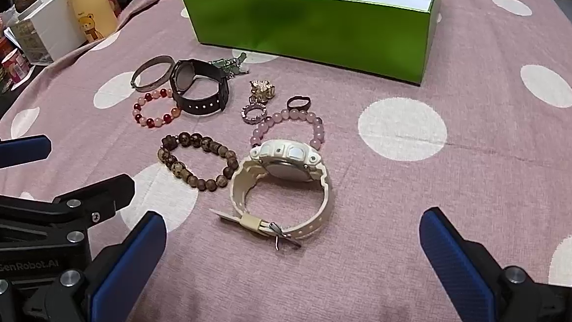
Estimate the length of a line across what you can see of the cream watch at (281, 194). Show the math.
Physical span ≈ 6.1 cm
Opposite edges: (258, 233), (310, 147)
Apparent span = sqrt((310 - 258)^2 + (233 - 147)^2) = 100 px
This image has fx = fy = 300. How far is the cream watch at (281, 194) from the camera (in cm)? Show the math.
Distance from the camera = focal length * physical span / apparent span = 300 * 6.1 / 100 = 18.3 cm
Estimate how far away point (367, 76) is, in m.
0.282
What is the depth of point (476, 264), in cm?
7.1
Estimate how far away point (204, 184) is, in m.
0.217
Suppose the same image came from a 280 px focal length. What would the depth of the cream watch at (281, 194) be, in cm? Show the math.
Distance from the camera = focal length * physical span / apparent span = 280 * 6.1 / 100 = 17.1 cm
